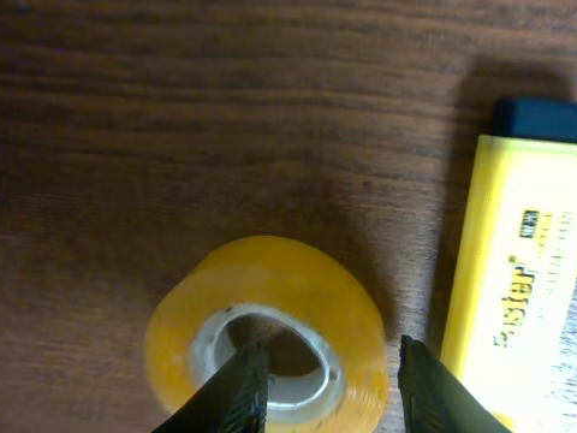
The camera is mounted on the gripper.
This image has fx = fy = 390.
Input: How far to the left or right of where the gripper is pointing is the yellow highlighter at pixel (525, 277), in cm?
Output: right: 4.2 cm
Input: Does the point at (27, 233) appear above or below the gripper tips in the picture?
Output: above
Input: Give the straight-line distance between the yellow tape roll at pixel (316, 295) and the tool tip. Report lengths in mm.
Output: 20 mm
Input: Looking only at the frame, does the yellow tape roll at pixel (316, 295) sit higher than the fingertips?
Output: yes
